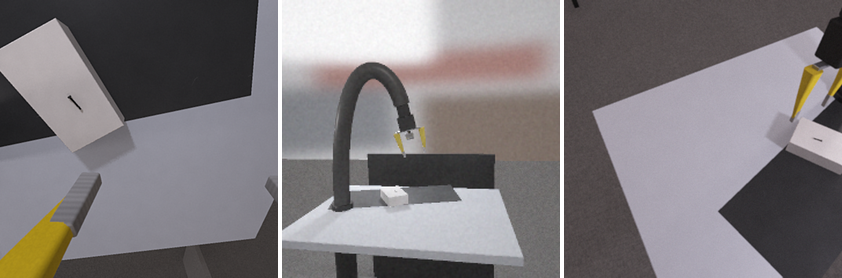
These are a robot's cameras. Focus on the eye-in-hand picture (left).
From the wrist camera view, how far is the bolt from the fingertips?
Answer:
about 0.190 m
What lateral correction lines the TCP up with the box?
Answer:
left 0.141 m
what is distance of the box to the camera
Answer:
about 0.197 m
